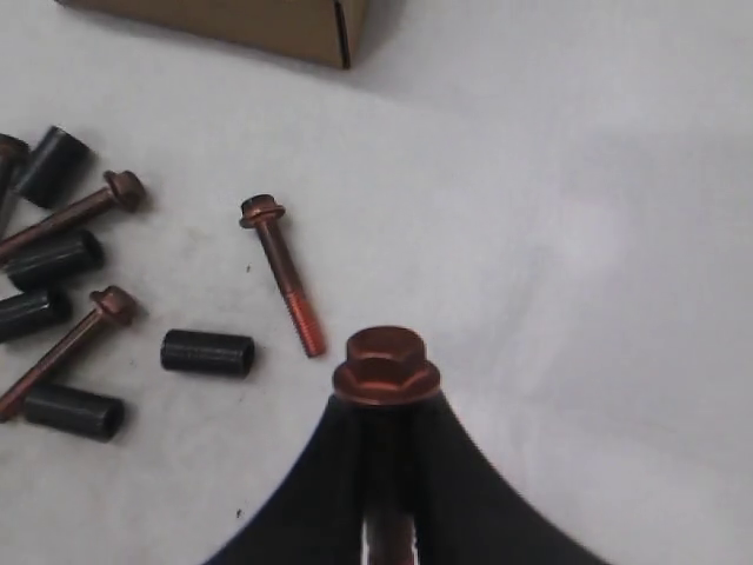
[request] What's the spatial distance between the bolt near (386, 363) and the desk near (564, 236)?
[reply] around 16.8 cm
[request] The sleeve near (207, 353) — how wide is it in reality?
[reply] around 1.6 cm
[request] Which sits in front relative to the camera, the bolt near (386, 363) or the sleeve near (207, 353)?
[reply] the bolt
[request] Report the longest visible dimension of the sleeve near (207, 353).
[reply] around 3.6 cm
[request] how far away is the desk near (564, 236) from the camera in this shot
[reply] around 24.6 cm
